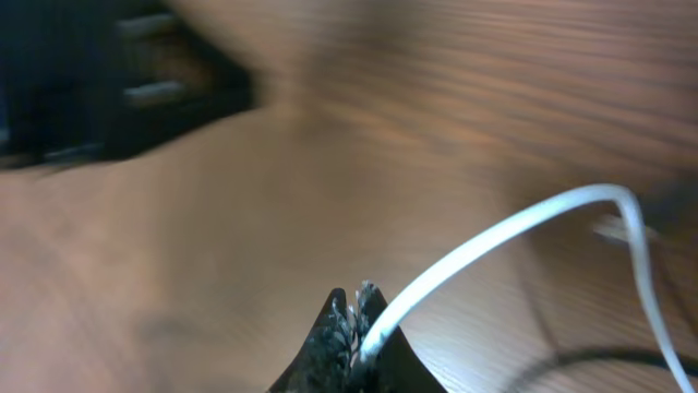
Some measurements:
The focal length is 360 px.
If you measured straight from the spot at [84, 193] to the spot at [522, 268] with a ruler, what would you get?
45.1 cm

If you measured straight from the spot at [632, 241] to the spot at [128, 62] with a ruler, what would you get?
21.6 cm

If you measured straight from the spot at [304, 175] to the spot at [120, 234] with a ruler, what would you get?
22.1 cm

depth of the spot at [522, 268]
18.4 cm

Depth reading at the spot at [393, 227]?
22.2 cm

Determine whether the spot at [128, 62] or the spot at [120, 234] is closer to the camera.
the spot at [128, 62]

